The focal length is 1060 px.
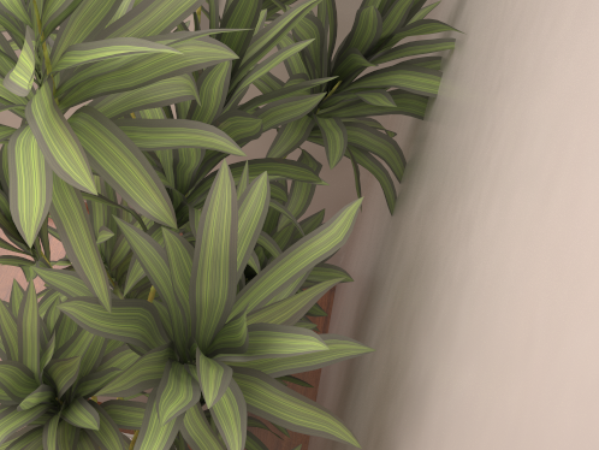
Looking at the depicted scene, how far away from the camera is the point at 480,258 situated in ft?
4.78

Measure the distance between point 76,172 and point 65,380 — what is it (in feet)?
1.93

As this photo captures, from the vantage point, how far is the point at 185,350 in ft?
5.34

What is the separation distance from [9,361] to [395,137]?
1.58 metres

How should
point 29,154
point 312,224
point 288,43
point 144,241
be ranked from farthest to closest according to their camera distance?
point 312,224 > point 288,43 > point 144,241 > point 29,154

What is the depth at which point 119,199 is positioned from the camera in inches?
146

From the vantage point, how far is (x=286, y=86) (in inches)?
88.8

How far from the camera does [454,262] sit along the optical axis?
1638 mm

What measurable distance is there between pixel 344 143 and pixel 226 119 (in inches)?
15.4

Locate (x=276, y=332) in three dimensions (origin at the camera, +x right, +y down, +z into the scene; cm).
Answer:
(-3, 15, 153)

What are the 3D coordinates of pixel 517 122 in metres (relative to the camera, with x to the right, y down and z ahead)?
(0.29, -0.14, 1.46)

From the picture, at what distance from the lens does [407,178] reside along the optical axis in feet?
8.24

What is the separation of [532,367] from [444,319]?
0.52m

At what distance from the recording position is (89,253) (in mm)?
1529

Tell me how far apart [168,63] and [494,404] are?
71 cm

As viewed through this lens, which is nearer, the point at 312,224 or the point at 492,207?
the point at 492,207

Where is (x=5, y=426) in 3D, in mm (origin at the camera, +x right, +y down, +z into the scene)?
(-517, 355, 1822)

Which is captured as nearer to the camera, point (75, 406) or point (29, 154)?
point (29, 154)

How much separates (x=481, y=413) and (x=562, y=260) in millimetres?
237

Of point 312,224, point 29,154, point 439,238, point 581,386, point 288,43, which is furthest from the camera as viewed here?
point 312,224

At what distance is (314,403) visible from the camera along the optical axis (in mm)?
1621

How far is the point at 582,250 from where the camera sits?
1.02 m
